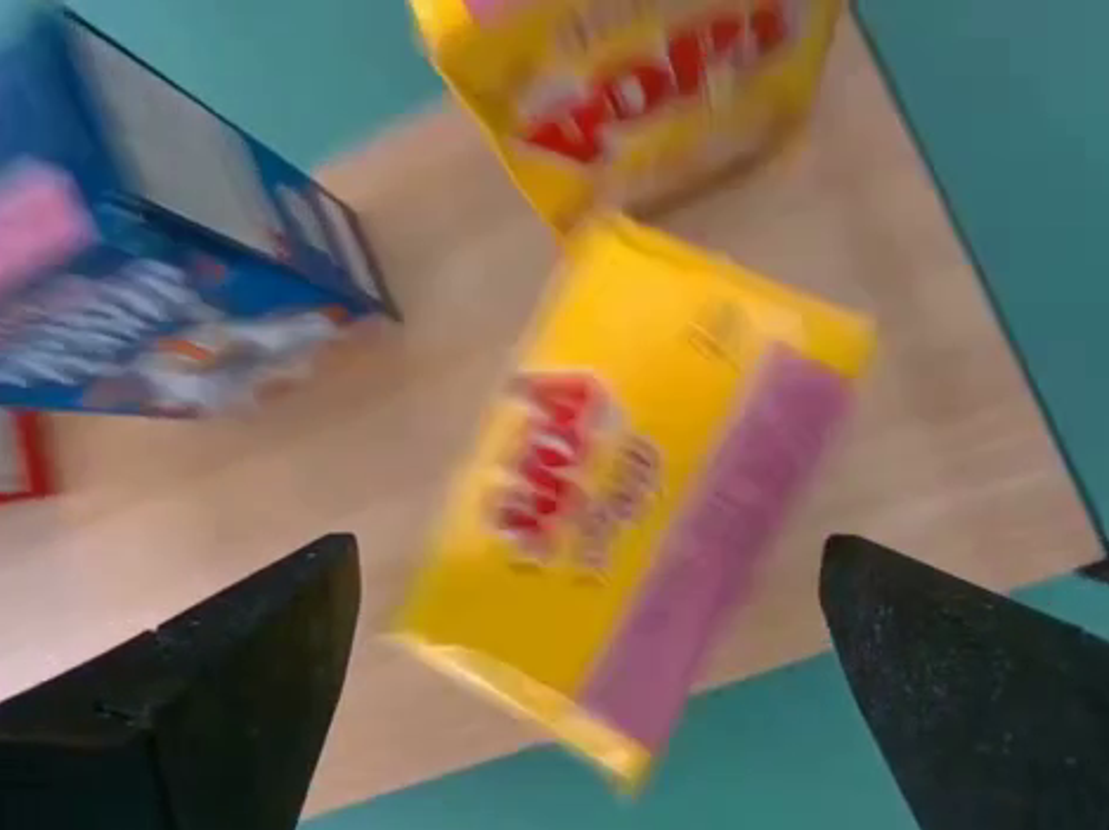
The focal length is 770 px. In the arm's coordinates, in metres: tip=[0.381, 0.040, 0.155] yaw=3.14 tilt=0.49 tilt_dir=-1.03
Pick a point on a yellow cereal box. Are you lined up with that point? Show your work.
Yellow cereal box: pixel (672, 403)
Spot straight below the gripper: (595, 566)
Offset right in the image ≈ 0.012 m
Offset up in the image ≈ 0.022 m
Image right, in the arm's axes = (cos(yaw), sin(yaw)) = (cos(3.14), sin(3.14)) = (-1.000, 0.002)
Image up, in the arm's axes = (-sin(yaw), cos(yaw)) = (-0.002, -1.000)
Move = offset right * image right + offset up * image up = 0.012 * (-1.000, 0.002) + 0.022 * (-0.002, -1.000) = (-0.012, -0.022) m
Target = tip + move = (0.381, 0.040) + (-0.012, -0.022) = (0.369, 0.018) m
Distance to move = sqrt((-0.012)^2 + (-0.022)^2) = 0.025 m
Lined up (within 0.02 m)? 0.025 >= 0.02, so no
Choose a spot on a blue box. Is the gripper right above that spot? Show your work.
Blue box: pixel (57, 249)
Spot straight below the gripper: (595, 566)
Offset right in the image ≈ -0.088 m
Offset up in the image ≈ 0.051 m
Image right, in the arm's axes = (cos(yaw), sin(yaw)) = (cos(3.14), sin(3.14)) = (-1.000, 0.002)
Image up, in the arm's axes = (-sin(yaw), cos(yaw)) = (-0.002, -1.000)
Move = offset right * image right + offset up * image up = -0.088 * (-1.000, 0.002) + 0.051 * (-0.002, -1.000) = (0.088, -0.051) m
Target = tip + move = (0.381, 0.040) + (0.088, -0.051) = (0.469, -0.011) m
Distance to move = sqrt(0.088^2 + (-0.051)^2) = 0.102 m
Lined up (within 0.02 m)? 0.102 >= 0.02, so no
